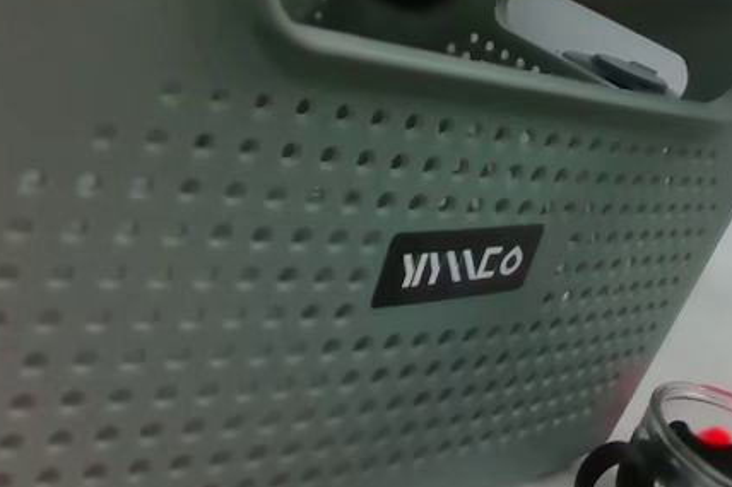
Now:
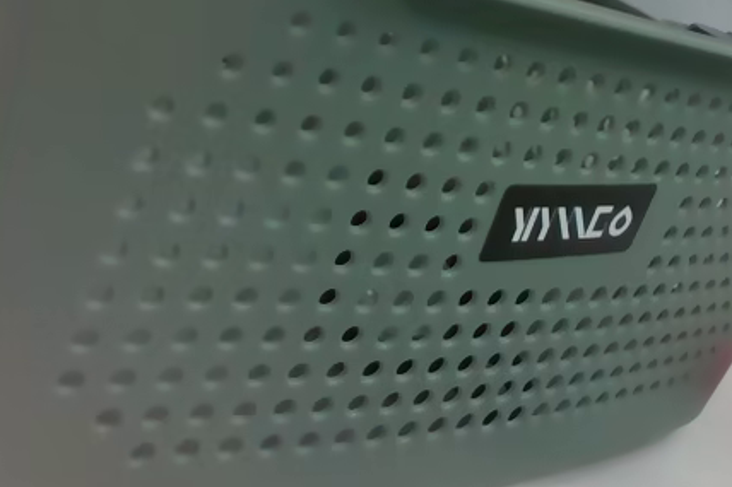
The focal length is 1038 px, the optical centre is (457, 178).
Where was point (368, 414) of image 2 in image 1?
[268, 463]
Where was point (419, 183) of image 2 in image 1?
[304, 237]
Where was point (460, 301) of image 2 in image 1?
[355, 347]
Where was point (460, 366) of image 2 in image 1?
[361, 410]
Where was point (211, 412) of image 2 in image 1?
[104, 472]
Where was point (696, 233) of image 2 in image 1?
[589, 267]
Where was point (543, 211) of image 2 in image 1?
[431, 256]
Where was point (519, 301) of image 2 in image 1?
[415, 343]
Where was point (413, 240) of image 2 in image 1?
[301, 291]
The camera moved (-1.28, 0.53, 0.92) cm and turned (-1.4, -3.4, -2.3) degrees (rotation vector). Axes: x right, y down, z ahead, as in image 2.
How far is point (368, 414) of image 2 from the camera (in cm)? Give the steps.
In image 1: (268, 463)
Lens distortion: small
With the camera's turn undone = (268, 463) rotated by (1.4, 3.4, 2.3) degrees = (321, 427)
Parallax in x = 321 - 368 = -47 px
Pixels from centre = 321 - 457 = -136 px
Depth = (focal length * move right - pixels from centre * move ahead) / parallax = (1038 * (-1.28) - (-136) * 0.92) / (-47) = (-1328.64 - (-125.12)) / (-47) = -1203.52 / (-47) = 25.6 cm
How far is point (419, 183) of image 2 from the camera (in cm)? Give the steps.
In image 1: (304, 237)
Lens distortion: small
With the camera's turn undone = (304, 237) rotated by (1.4, 3.4, 2.3) degrees = (365, 206)
Parallax in x = 365 - 419 = -54 px
Pixels from centre = 365 - 457 = -92 px
Depth = (focal length * move right - pixels from centre * move ahead) / parallax = (1038 * (-1.28) - (-92) * 0.92) / (-54) = (-1328.64 - (-84.64)) / (-54) = -1244 / (-54) = 23.0 cm
